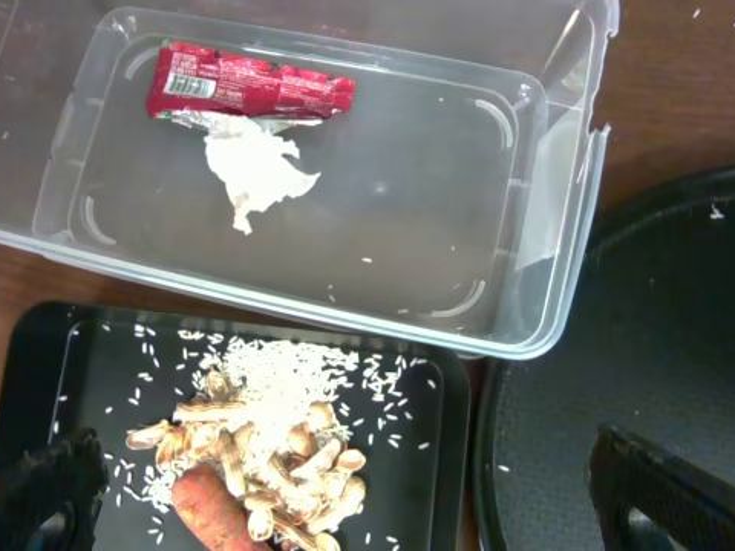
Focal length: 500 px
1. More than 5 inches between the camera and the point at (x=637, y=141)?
yep
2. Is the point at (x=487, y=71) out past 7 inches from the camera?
yep
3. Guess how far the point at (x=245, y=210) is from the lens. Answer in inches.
about 12.1 inches
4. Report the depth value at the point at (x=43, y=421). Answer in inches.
about 12.3 inches
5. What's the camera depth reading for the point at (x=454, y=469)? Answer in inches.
about 11.9 inches
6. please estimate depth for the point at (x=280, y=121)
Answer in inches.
about 13.1 inches
